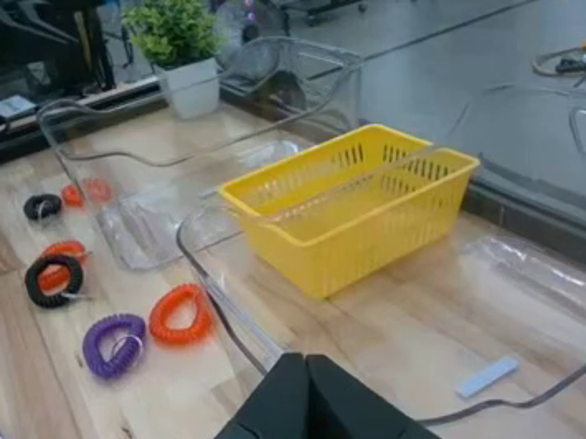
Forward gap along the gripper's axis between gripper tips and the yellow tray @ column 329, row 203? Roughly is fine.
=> The gripper's remaining advance to be level with the yellow tray @ column 329, row 203 is 0.34 meters.
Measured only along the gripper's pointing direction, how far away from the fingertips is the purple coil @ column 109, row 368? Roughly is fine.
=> Moving straight along its axis, the tool tip reaches the level of the purple coil @ column 109, row 368 after 0.20 meters.
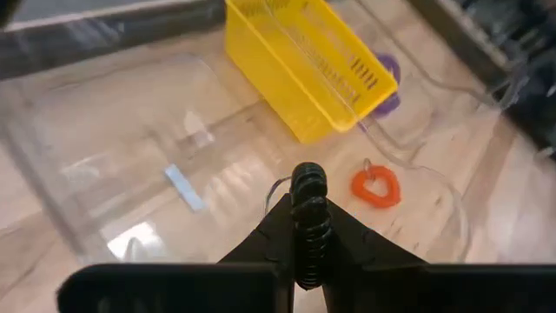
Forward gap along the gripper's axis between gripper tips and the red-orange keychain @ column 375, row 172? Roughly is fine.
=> The gripper's remaining advance to be level with the red-orange keychain @ column 375, row 172 is 0.17 meters.
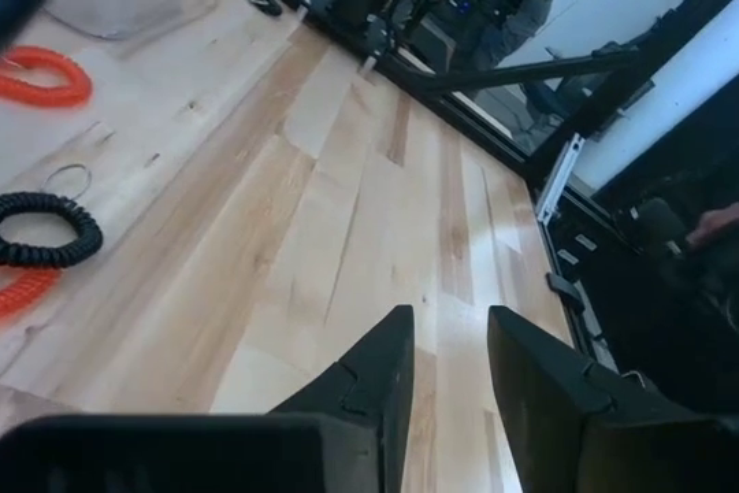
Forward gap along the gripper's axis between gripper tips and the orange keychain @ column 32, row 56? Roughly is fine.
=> The gripper's remaining advance to be level with the orange keychain @ column 32, row 56 is 0.19 meters.
